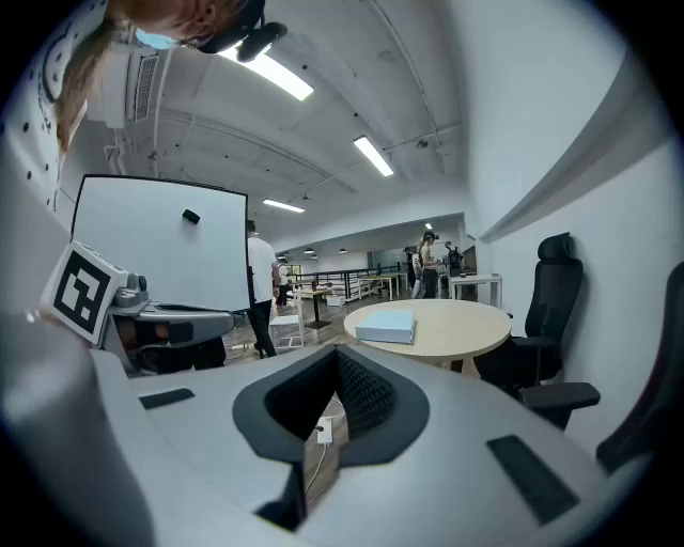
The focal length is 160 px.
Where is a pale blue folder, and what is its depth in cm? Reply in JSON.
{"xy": [386, 327], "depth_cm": 64.8}
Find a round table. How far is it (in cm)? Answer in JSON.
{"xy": [470, 317], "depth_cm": 72.7}
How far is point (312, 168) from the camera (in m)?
3.266
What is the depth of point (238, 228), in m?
1.078
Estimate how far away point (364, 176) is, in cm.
381.0
